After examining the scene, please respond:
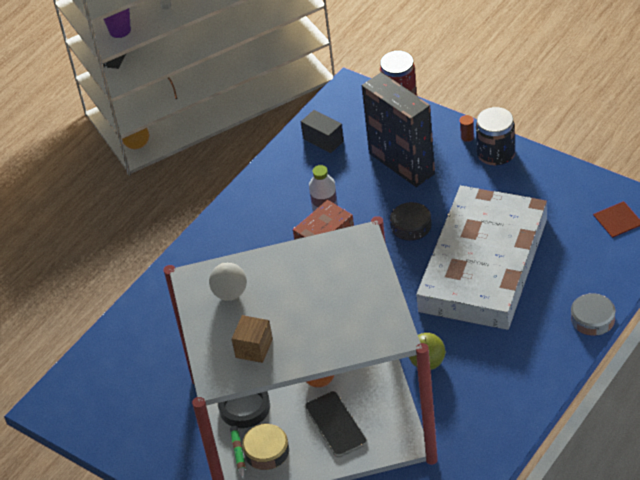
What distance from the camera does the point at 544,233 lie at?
339.3 cm

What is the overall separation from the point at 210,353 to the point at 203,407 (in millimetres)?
112

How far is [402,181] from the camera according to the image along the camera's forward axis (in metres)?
3.54

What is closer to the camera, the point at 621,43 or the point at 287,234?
the point at 287,234

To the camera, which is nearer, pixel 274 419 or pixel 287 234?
pixel 274 419

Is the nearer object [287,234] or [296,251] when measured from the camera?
[296,251]

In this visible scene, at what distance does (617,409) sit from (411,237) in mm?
815

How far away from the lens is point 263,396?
3.13 meters

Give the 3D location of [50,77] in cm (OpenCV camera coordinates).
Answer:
(-82.8, -50.0, 506.1)

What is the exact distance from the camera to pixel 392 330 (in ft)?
9.29

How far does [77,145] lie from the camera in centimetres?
483.8

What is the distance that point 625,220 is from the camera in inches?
133.43

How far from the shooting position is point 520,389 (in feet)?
10.26

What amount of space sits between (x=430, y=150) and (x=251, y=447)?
810 millimetres

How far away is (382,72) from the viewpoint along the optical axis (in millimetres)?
3593

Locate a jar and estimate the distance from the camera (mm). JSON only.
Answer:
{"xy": [495, 136], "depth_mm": 3478}

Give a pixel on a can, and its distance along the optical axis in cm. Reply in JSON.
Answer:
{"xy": [410, 221], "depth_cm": 340.6}

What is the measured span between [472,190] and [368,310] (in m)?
0.64

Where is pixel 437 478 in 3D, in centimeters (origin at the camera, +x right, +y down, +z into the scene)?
(21.5, 43.6, 300.7)
